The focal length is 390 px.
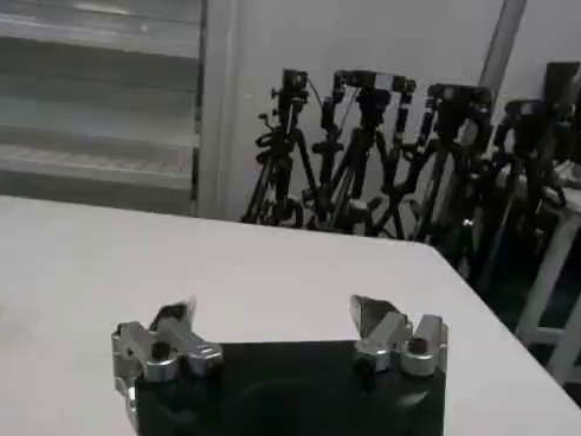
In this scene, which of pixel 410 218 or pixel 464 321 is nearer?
pixel 464 321

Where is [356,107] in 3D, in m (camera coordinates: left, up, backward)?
(-0.245, 0.411, -1.487)

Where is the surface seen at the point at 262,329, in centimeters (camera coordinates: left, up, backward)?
(3.1, -12.1, -42.1)

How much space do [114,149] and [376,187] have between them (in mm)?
954

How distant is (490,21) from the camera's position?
156.9 centimetres

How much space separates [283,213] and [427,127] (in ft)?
2.117

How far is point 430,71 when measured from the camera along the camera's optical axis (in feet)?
5.313

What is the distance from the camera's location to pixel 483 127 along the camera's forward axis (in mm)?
1156

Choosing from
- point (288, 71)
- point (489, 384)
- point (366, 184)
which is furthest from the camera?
point (366, 184)

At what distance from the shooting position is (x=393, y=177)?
1.388 m

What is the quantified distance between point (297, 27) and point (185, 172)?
2.504 ft

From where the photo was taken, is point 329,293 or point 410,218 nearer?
point 329,293

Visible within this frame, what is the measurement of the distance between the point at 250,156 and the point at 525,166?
98.1 centimetres

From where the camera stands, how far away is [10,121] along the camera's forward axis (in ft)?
4.564

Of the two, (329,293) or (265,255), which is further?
(265,255)

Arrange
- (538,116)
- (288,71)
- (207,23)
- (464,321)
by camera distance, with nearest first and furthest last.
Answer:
(464,321), (207,23), (288,71), (538,116)

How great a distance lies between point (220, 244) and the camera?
0.608 m

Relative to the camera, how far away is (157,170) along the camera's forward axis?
1.183 metres

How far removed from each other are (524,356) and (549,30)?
1623 millimetres

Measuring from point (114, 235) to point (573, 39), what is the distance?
6.109ft

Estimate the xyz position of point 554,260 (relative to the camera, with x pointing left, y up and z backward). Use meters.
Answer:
(-0.859, -0.138, -1.318)

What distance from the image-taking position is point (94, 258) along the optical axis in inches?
20.09

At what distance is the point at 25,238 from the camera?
1.744ft
